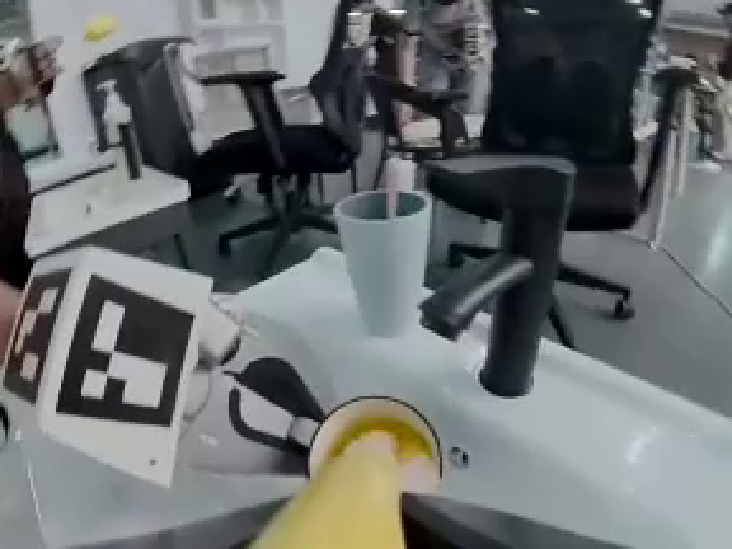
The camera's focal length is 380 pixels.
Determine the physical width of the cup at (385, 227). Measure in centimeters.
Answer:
I'd estimate 6.6 cm.
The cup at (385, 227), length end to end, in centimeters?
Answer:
Roughly 12.8 cm at its longest.
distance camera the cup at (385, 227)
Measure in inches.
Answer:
Roughly 11.2 in.
